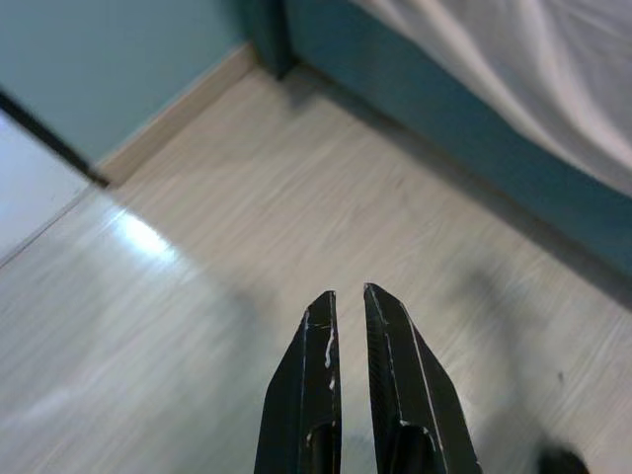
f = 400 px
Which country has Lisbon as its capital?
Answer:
Portugal
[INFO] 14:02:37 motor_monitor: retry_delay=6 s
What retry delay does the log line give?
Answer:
The retry delay is 6 seconds.
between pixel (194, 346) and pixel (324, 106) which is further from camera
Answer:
pixel (324, 106)
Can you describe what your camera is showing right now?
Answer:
I see a pale wood-look floor with my two dark gripper fingers in front, a blue-green wall on the left, and a blue-green piece of furniture with white fabric over it at the upper right.
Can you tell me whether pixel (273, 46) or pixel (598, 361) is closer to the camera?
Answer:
pixel (598, 361)
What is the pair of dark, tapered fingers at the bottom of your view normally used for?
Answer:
They are used for gripping and picking up objects.
